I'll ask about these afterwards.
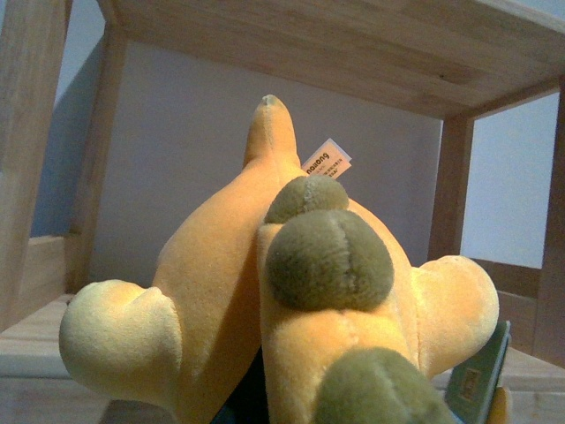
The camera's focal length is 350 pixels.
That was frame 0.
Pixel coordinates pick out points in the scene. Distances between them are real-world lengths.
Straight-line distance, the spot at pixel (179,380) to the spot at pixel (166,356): 1 centimeter.
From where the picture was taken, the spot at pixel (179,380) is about 11 centimeters away.
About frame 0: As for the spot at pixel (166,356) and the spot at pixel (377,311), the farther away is the spot at pixel (166,356).
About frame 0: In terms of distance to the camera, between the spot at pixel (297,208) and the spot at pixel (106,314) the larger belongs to the spot at pixel (106,314).
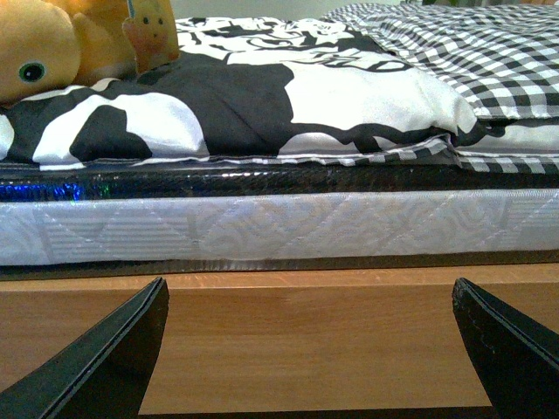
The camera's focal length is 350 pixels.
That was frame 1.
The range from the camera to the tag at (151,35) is 31 centimeters.
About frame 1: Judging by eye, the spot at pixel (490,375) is 8 centimeters from the camera.
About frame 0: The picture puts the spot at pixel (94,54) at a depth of 48 centimeters.
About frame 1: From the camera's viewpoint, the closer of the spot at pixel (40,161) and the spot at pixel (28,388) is the spot at pixel (28,388).
